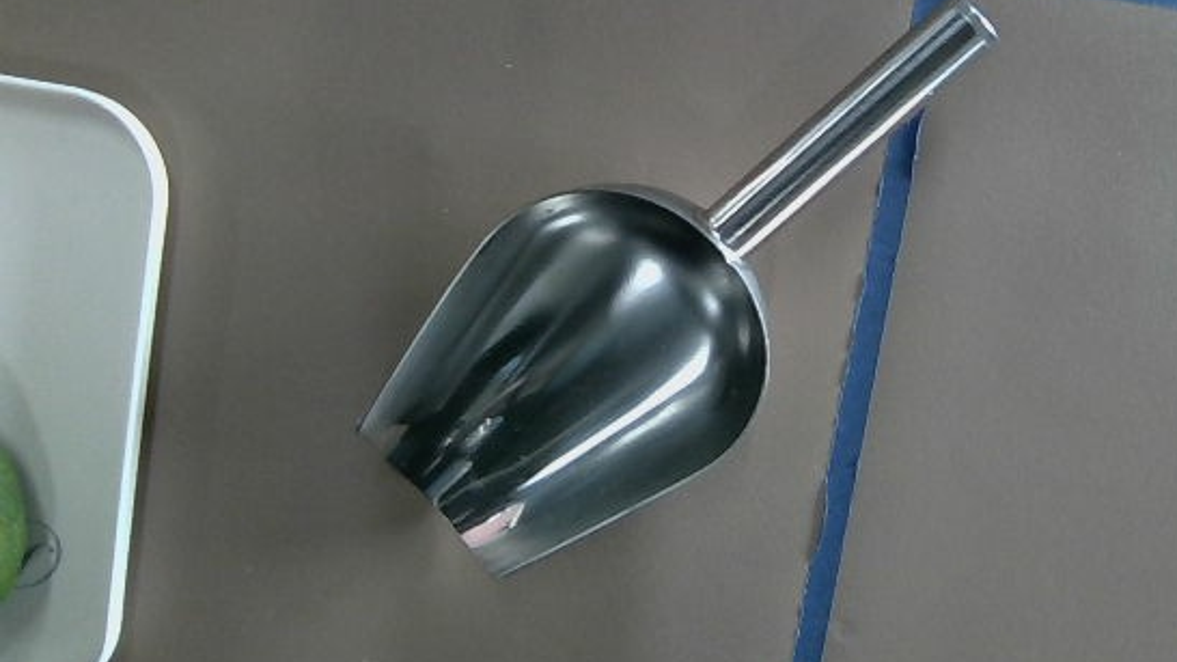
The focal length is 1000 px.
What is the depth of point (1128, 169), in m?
0.322
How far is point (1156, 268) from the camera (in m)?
0.325
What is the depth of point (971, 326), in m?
0.331
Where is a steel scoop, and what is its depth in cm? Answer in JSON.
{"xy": [585, 382], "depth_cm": 31.6}
